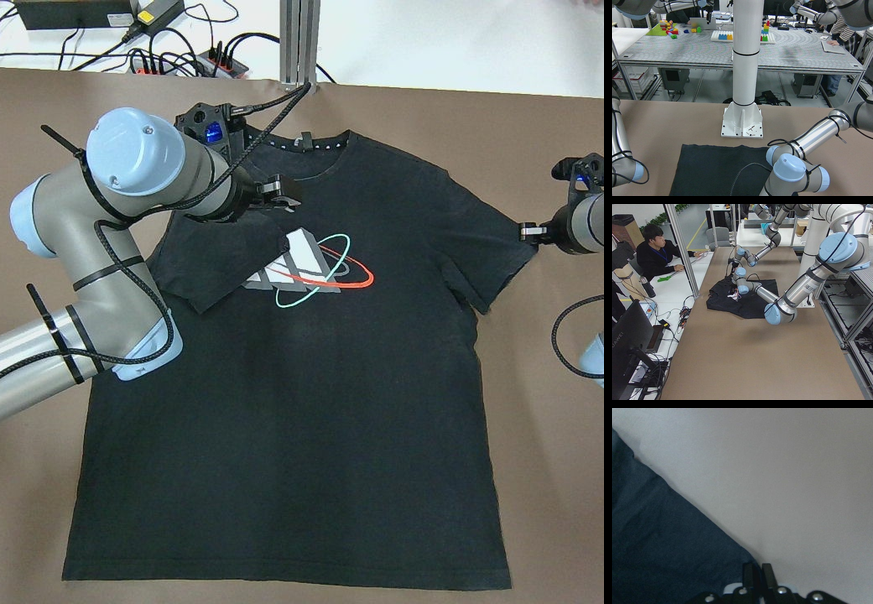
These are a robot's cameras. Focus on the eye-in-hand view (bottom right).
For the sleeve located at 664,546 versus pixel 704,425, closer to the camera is the sleeve located at 664,546.
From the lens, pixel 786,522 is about 186 mm away.
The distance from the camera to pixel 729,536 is 182 mm.
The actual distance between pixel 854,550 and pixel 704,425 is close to 206 mm.
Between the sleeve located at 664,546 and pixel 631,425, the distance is 145 mm.
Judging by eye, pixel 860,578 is 177 mm from the camera.
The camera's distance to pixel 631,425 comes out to 213 mm.
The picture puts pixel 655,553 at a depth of 176 mm.
